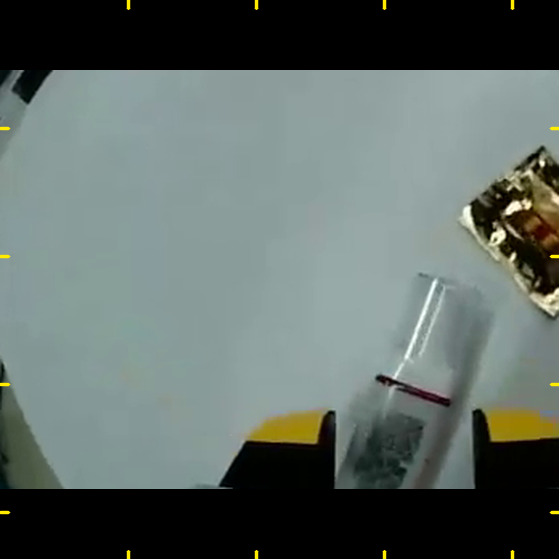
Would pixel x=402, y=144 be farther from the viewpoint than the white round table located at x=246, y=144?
nope

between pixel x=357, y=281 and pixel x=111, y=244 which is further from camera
pixel x=111, y=244

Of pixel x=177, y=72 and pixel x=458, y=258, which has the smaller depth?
pixel x=458, y=258

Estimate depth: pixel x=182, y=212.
0.202 metres

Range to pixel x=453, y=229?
0.135 metres

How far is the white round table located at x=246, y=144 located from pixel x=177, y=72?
0.145 metres

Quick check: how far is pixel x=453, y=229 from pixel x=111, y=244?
0.221 metres

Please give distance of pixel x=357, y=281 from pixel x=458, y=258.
0.046 metres

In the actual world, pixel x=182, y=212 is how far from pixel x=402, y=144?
0.133 metres

